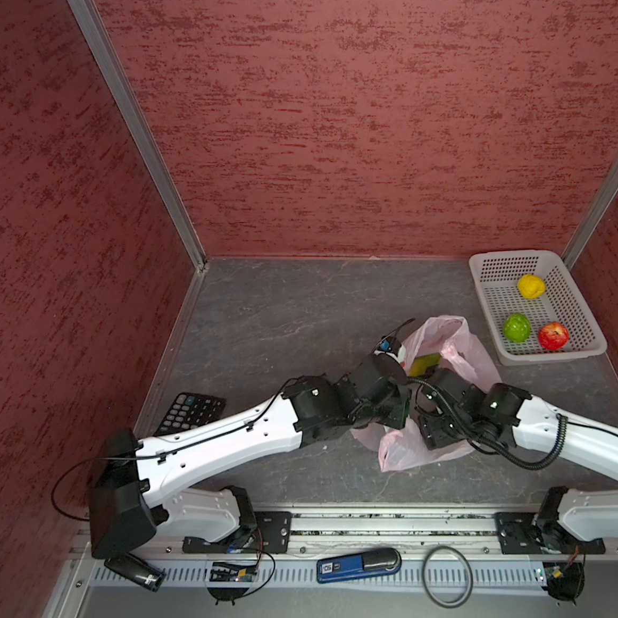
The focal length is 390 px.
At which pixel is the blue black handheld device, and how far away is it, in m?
(384, 559), 0.676 m
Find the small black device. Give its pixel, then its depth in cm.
(140, 572), 68.4 cm
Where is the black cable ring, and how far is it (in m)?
(443, 547), 0.736 m
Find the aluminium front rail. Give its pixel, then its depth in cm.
(448, 534), 76.5 cm
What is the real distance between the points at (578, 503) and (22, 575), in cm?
91.0
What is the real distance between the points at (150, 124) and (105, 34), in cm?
18.9
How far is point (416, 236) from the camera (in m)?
1.207
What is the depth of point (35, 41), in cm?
65.6
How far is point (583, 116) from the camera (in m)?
0.921
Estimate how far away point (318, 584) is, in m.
0.702
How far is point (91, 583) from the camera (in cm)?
70.2
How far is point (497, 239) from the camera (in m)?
1.211
